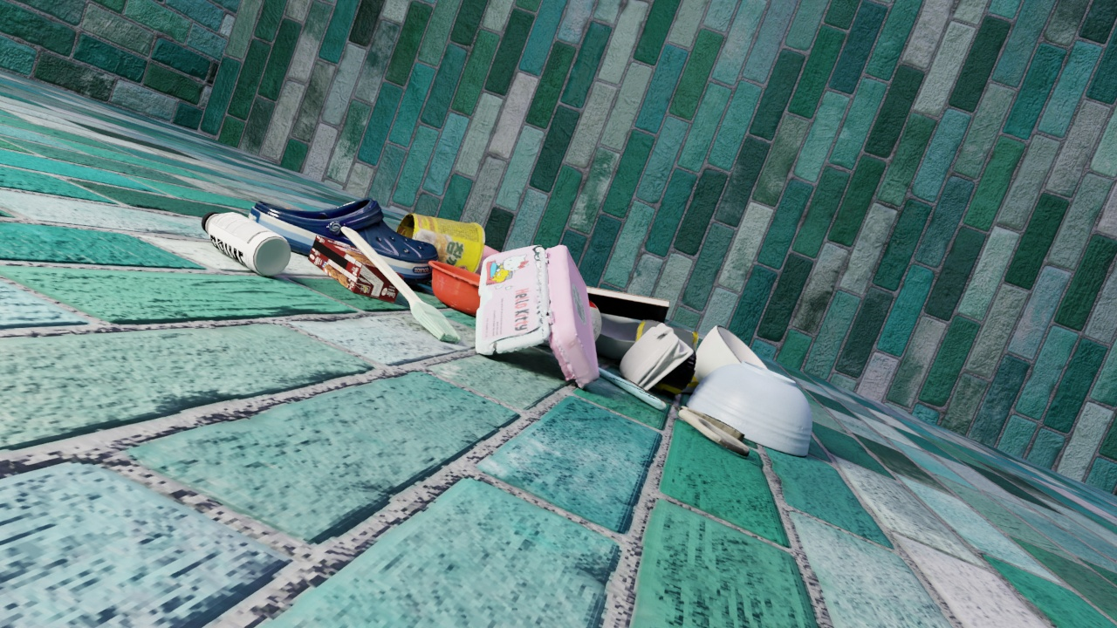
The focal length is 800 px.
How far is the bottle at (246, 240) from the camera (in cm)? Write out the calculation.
Opposite edges: (202, 219), (288, 264)
Physical span across the line of sight ~ 9.4 cm
Span in pixels = sqrt((288 - 202)**2 + (264 - 219)**2) = 97 px
Depth = focal length * physical span / span in pixels = 800 * 9.4 / 97 = 77.5 cm
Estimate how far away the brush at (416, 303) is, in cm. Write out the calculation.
Opposite edges: (339, 229), (457, 342)
Physical span across the line of sight ~ 16.9 cm
Span in pixels = sqrt((457 - 339)**2 + (342 - 229)**2) = 163 px
Depth = focal length * physical span / span in pixels = 800 * 16.9 / 163 = 82.9 cm
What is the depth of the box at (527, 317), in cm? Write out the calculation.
Opposite edges: (565, 245), (566, 379)
Physical span across the line of sight ~ 14.3 cm
Span in pixels = sqrt((566 - 565)**2 + (379 - 245)**2) = 134 px
Depth = focal length * physical span / span in pixels = 800 * 14.3 / 134 = 85.4 cm
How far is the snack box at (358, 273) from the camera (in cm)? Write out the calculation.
Opposite edges: (313, 243), (396, 299)
Physical span across the line of sight ~ 11.3 cm
Span in pixels = sqrt((396 - 313)**2 + (299 - 243)**2) = 100 px
Depth = focal length * physical span / span in pixels = 800 * 11.3 / 100 = 90.4 cm
